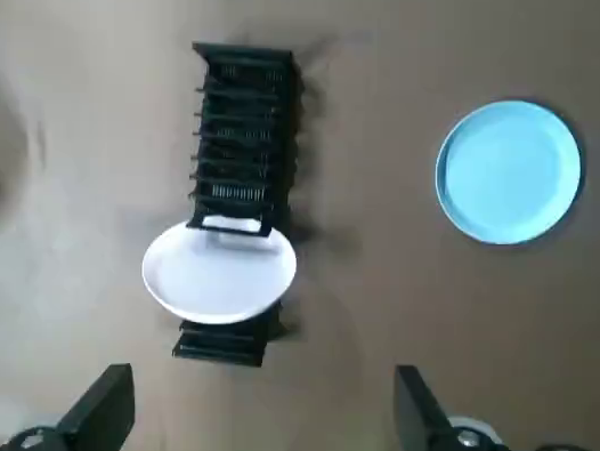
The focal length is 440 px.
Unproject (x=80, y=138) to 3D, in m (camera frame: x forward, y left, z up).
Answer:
(0.616, 0.312, 0.123)

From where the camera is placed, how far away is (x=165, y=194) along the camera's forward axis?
2.049 ft

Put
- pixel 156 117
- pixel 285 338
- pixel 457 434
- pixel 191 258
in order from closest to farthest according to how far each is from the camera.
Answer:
pixel 457 434
pixel 191 258
pixel 156 117
pixel 285 338

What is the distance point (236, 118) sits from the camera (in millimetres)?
555

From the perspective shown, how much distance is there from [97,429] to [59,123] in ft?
2.002

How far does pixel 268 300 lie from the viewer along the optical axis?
49.9 centimetres

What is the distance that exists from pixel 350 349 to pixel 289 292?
0.124 meters

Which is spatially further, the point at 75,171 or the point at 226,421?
the point at 226,421

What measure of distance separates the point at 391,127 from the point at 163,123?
314 millimetres

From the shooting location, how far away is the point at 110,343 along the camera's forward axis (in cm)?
66.8

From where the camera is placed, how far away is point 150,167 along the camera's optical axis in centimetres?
61.9

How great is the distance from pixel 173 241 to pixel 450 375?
43.7 centimetres

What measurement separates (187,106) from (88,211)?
0.212 m

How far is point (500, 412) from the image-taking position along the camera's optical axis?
0.657m

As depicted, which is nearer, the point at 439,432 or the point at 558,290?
the point at 439,432

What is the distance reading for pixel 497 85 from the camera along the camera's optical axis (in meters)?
0.578

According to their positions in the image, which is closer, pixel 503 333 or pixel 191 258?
pixel 191 258

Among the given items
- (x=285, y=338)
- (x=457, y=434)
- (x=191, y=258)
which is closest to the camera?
(x=457, y=434)

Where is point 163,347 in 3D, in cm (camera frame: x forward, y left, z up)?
(66.5, 20.6, -18.4)

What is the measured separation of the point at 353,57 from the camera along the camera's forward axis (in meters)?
0.580

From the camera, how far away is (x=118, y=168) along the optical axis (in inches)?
24.46

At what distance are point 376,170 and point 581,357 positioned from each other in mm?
397

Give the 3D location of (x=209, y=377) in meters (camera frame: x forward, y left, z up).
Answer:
(0.670, 0.137, -0.229)
